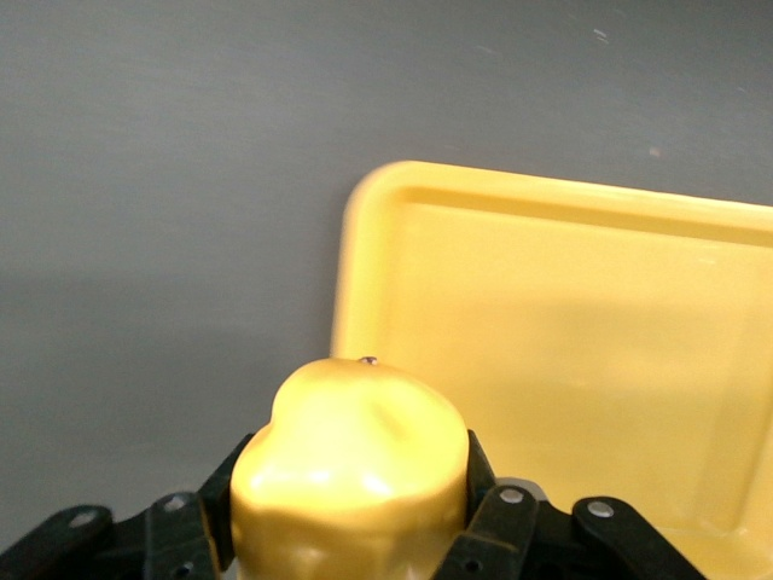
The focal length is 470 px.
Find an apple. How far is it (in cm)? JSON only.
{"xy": [347, 486], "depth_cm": 10.7}
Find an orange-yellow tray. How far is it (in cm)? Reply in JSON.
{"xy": [592, 320], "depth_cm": 30.4}
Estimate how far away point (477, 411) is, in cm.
31.2
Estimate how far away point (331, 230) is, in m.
0.289
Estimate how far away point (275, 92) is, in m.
0.275
